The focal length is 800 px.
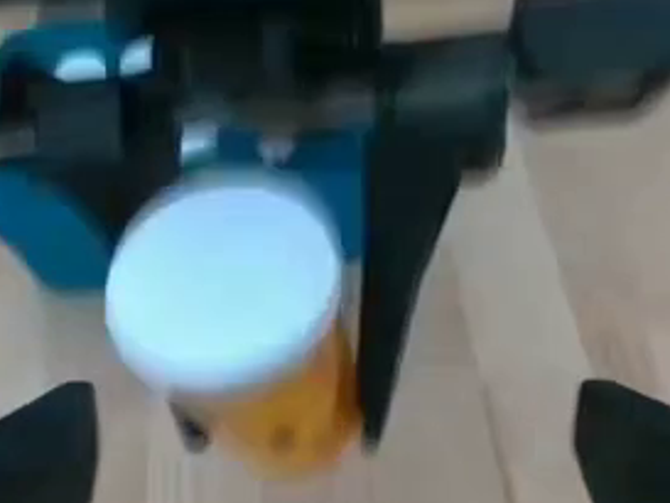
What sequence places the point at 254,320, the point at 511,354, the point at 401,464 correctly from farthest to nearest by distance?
the point at 511,354
the point at 401,464
the point at 254,320

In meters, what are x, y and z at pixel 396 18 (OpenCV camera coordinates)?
(0.036, -0.140, 0.488)

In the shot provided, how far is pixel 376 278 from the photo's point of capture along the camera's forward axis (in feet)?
0.59

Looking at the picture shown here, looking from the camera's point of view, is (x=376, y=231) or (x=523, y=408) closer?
(x=376, y=231)

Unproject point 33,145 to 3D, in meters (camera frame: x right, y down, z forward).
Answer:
(-0.074, -0.026, 0.190)

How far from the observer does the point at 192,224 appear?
155mm

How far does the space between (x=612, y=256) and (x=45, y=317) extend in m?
0.26

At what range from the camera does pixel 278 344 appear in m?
0.14

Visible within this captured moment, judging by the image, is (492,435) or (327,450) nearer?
(327,450)

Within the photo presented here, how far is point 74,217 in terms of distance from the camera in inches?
12.53

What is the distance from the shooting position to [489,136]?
0.17m

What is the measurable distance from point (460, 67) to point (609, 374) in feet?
0.67

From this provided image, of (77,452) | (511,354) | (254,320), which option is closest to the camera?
(77,452)

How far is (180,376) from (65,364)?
229 millimetres

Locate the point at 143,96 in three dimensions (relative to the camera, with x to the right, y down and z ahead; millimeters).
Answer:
(-46, -37, 189)

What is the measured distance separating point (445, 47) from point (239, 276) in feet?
0.26

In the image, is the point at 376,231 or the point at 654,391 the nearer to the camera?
the point at 376,231

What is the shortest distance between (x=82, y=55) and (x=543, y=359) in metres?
0.25

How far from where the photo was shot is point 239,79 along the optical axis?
17.6cm

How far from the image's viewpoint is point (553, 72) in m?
0.16

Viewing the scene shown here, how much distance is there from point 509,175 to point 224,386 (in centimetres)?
30.0

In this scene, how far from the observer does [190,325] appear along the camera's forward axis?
0.14m

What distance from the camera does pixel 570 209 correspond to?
396 mm
